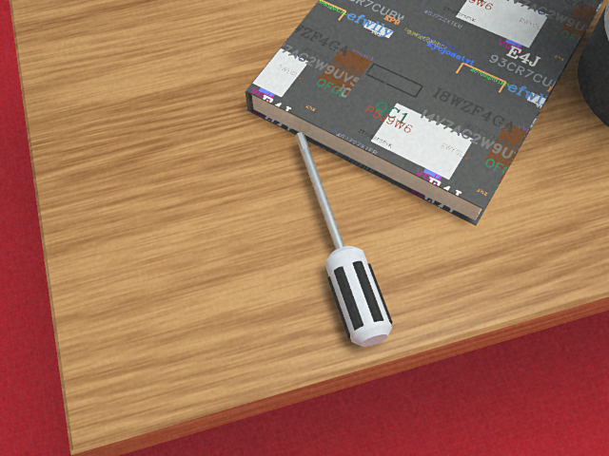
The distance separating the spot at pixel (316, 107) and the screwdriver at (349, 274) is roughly 93 millimeters.
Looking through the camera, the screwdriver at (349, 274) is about 308 millimeters away.
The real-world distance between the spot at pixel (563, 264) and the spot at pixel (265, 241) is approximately 142 millimeters.
